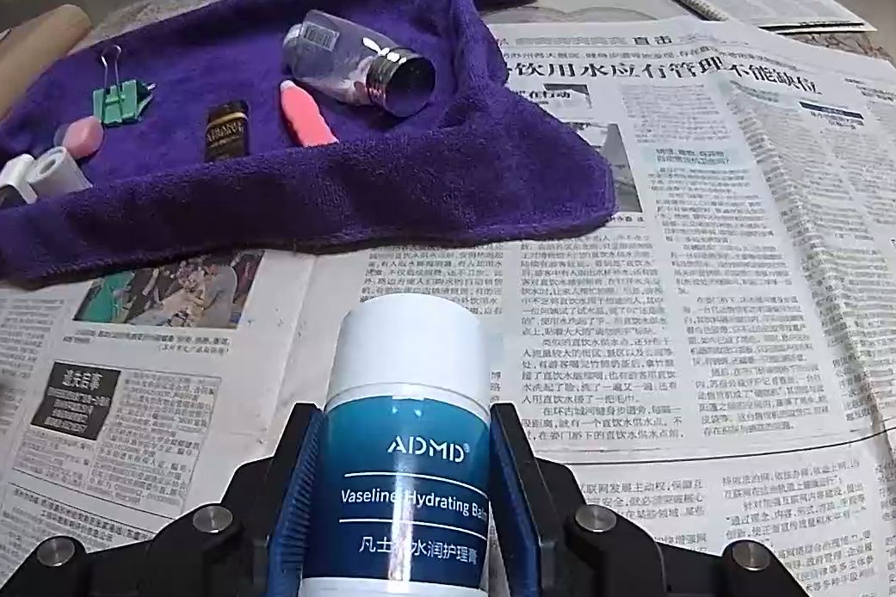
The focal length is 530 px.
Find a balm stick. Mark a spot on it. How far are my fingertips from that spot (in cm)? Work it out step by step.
Where the fingertips would meet: pixel (407, 430), depth ≈ 12.9 cm
Balm stick: pixel (404, 472), depth ≈ 9.1 cm
Forward = object depth − fingertip depth = 9.1 − 12.9 = -3.8 cm
Right of the fingertips ≈ -0.1 cm
Down from the fingertips ≈ -0.3 cm
Total distance = √(forward² + right² + down²) = √((-3.8)² + (-0.1)² + (-0.3)²) = 3.8 cm
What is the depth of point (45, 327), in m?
0.202
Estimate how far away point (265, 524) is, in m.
0.076
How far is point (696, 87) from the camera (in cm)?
23.2
